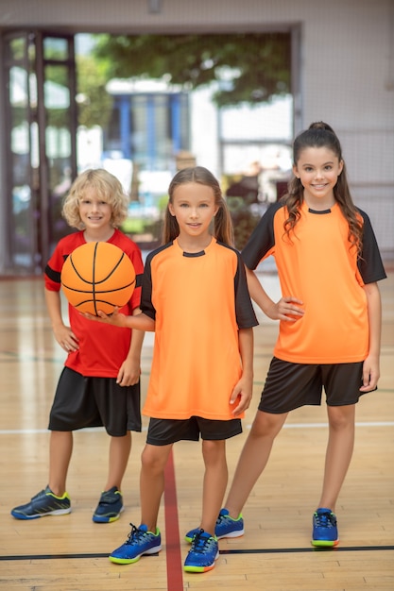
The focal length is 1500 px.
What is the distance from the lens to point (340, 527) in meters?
4.89

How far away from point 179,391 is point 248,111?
63.4 feet

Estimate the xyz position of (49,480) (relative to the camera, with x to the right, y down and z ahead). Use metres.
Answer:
(-0.51, 0.63, 5.16)

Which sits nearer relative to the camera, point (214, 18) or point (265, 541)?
point (265, 541)

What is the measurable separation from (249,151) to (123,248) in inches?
651

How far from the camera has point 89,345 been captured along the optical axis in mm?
4971

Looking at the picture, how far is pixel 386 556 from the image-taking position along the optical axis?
175 inches

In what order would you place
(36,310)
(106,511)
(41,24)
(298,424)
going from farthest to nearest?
(41,24), (36,310), (298,424), (106,511)

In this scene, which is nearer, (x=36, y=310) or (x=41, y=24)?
(x=36, y=310)

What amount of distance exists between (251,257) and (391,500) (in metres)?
1.20

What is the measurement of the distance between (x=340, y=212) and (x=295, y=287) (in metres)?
0.26

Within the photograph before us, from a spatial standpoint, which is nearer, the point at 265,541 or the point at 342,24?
the point at 265,541

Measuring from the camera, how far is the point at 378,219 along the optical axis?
62.8 ft

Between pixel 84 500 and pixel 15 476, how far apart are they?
0.52 metres

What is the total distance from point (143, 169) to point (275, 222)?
1707 cm

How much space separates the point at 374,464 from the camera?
19.5 ft

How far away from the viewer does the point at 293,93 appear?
18748 millimetres

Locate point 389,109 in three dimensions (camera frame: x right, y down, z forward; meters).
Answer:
(2.42, -2.33, 18.85)

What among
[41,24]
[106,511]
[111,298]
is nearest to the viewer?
[111,298]

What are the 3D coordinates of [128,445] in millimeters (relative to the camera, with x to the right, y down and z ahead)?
(-235, 509, 5116)

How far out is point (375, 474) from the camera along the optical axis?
5.76m

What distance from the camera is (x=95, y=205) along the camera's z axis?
4834 millimetres

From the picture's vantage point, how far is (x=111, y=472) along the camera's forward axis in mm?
5158
